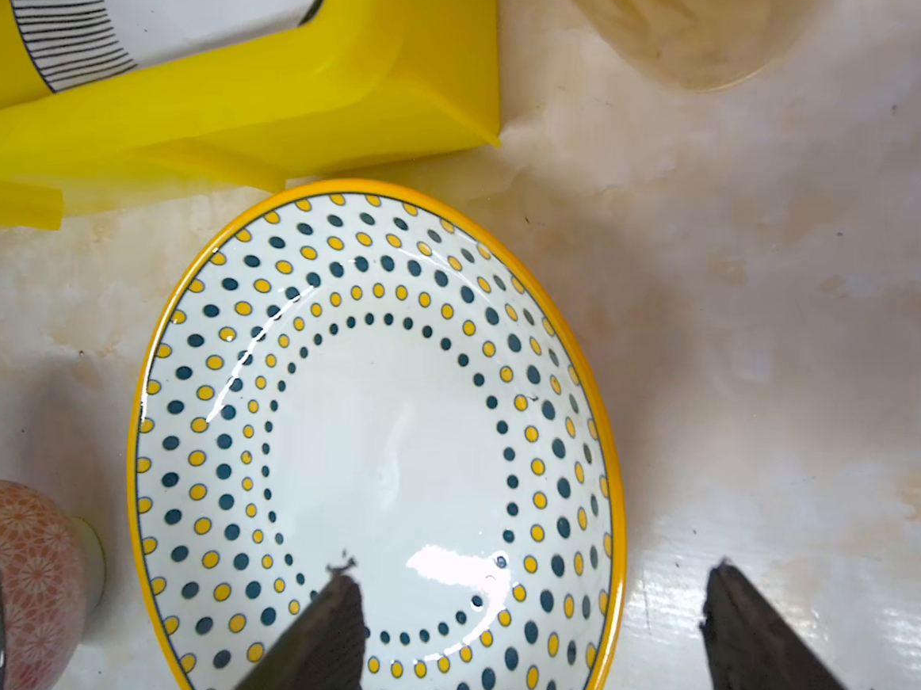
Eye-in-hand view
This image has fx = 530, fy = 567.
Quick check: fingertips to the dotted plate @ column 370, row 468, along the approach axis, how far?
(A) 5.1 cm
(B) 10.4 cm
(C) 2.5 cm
(B) 10.4 cm
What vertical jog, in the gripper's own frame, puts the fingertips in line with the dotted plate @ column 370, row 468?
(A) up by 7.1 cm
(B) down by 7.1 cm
(B) down by 7.1 cm
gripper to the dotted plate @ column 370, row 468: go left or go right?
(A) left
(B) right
(A) left
